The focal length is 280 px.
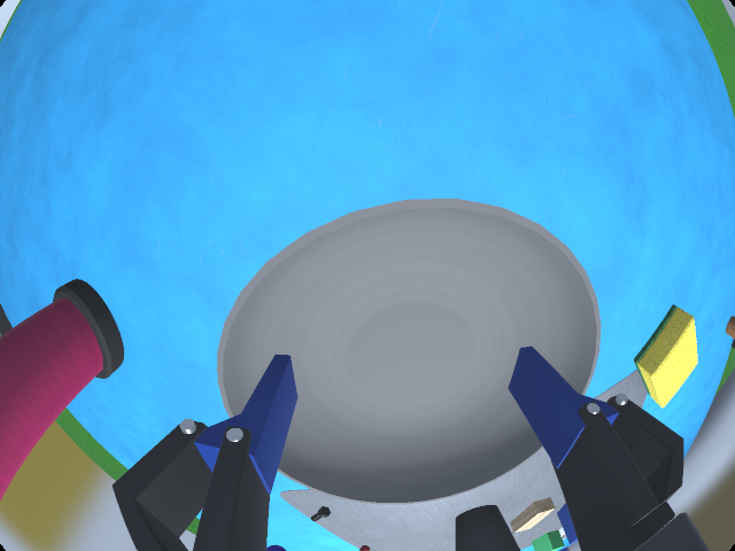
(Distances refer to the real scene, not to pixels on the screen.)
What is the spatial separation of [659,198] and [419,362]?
0.22 m

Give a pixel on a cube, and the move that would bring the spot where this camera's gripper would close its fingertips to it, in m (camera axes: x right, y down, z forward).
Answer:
[547,538], offset (0.376, 0.537, 0.228)

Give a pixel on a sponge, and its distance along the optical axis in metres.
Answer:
(666, 356), 0.140 metres

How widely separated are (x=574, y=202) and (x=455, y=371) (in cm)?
12.7

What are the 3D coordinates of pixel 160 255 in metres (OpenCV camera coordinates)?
(-0.129, -0.013, 0.144)

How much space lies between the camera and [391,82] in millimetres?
114

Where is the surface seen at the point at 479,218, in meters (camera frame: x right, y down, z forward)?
(0.042, -0.021, 0.099)

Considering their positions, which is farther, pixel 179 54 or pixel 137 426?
pixel 137 426

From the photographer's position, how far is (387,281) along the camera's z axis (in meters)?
0.14

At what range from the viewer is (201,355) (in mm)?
168

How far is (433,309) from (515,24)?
172 millimetres

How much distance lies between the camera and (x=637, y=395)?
0.19 m

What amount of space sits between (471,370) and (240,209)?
0.17 metres

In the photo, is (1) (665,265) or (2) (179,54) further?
(1) (665,265)

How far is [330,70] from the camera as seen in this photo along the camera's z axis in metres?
0.11

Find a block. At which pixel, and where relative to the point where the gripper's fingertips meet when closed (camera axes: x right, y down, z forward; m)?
[532,514], offset (0.215, 0.296, 0.143)

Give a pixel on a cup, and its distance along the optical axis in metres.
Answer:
(484,530), 0.209 metres

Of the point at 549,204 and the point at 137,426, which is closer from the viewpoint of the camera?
the point at 549,204

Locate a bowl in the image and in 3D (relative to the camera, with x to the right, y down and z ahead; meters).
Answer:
[410,346], at (0.025, 0.040, 0.157)

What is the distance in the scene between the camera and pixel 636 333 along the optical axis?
0.16 m

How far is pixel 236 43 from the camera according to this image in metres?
0.10

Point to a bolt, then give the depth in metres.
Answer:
(322, 513), 0.226 metres

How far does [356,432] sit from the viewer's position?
173mm
